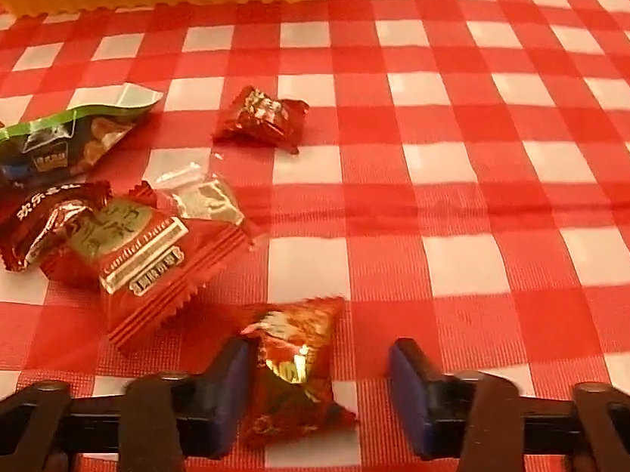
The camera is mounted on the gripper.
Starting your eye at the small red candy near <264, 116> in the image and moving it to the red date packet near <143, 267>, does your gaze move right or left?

left

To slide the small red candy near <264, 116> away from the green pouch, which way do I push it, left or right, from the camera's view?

right

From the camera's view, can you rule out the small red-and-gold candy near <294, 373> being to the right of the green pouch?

no

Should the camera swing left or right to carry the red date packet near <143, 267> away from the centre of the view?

right

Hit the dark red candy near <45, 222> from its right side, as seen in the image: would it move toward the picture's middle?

no

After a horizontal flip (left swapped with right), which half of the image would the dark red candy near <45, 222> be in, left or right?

right

